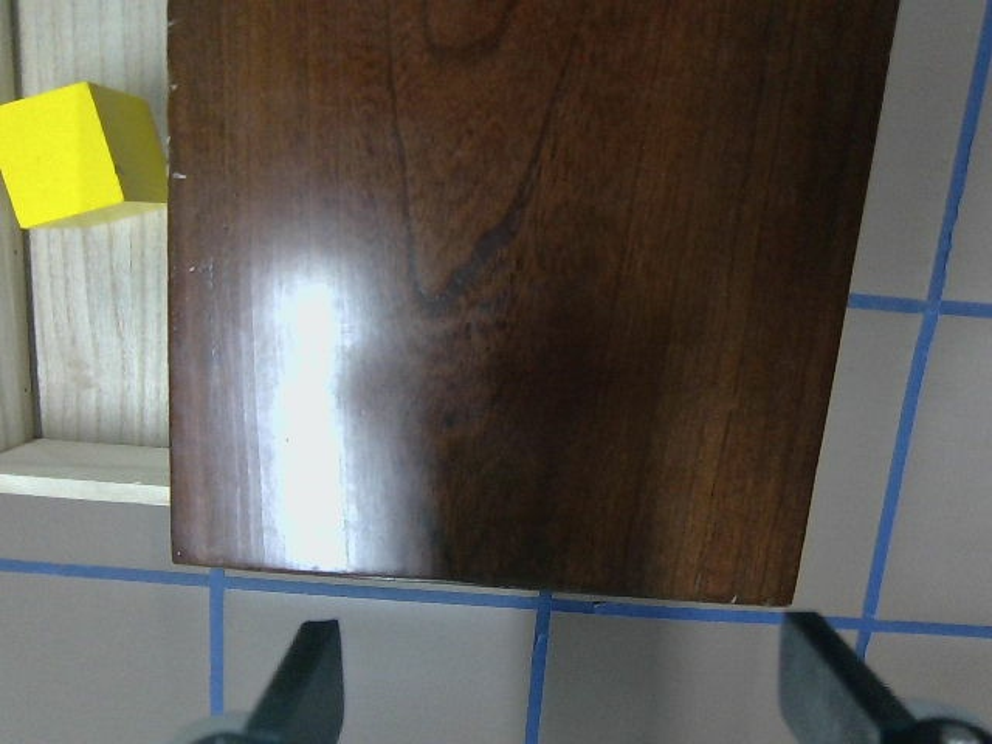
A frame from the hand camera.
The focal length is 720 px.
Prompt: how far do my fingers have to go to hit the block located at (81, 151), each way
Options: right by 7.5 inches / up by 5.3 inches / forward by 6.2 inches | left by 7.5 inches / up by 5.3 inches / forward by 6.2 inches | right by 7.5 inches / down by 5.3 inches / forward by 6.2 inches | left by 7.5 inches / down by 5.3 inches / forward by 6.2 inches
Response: left by 7.5 inches / up by 5.3 inches / forward by 6.2 inches

